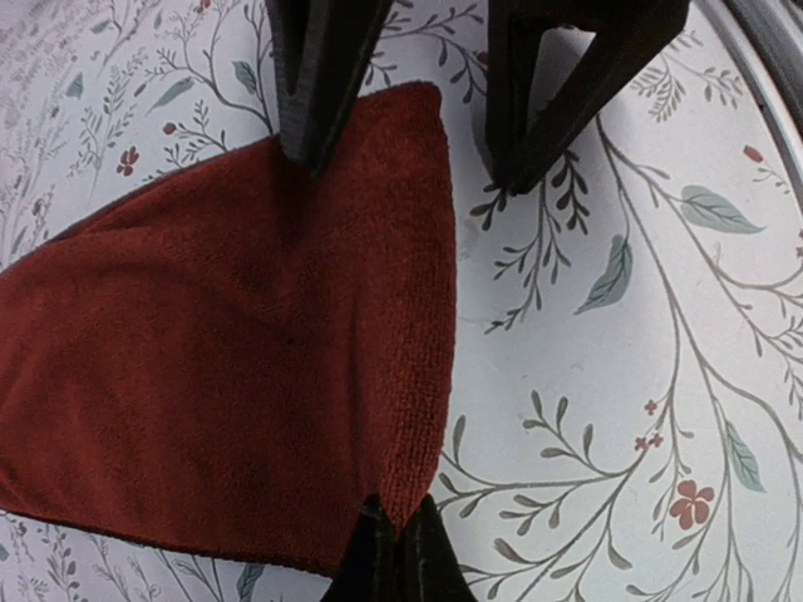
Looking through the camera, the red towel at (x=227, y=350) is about 5.0in away.
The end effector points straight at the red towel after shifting 2.2in to the left and 0.6in up.
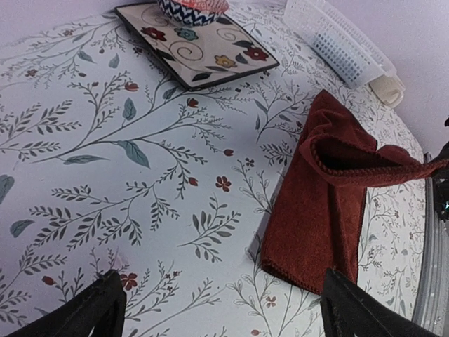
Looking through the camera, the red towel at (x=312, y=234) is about 9.5in away.
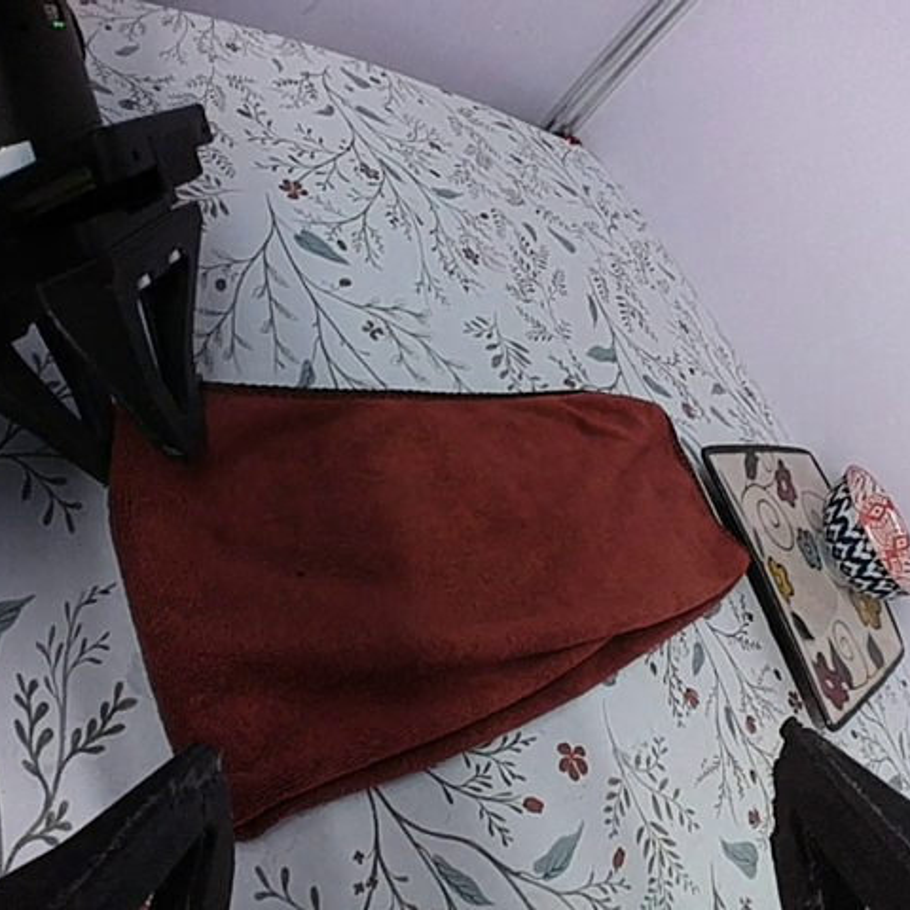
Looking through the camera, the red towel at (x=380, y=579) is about 8.9in away.
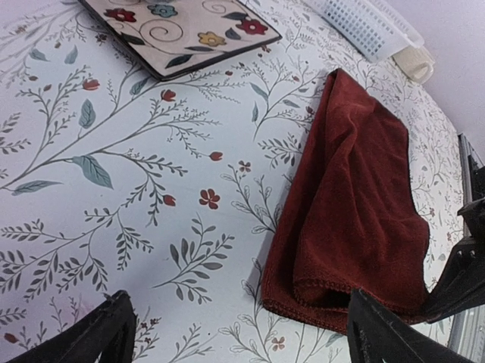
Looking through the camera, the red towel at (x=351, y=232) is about 8.4in away.
